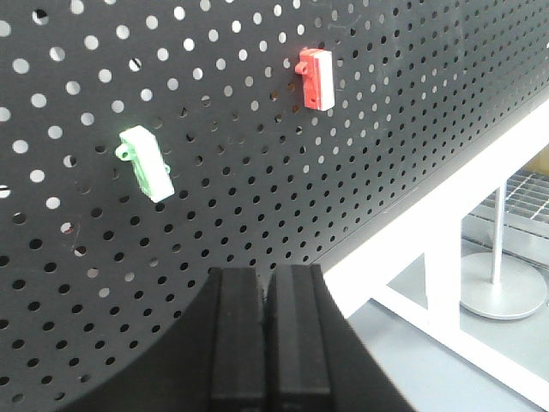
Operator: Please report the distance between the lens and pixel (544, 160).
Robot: 1400 millimeters
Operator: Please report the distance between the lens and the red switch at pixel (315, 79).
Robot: 275 millimeters
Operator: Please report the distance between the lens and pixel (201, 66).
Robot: 241 millimeters
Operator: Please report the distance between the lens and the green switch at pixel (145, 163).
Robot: 217 millimeters
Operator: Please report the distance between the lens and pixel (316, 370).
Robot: 73 millimeters
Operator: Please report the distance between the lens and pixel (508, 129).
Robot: 500 millimeters
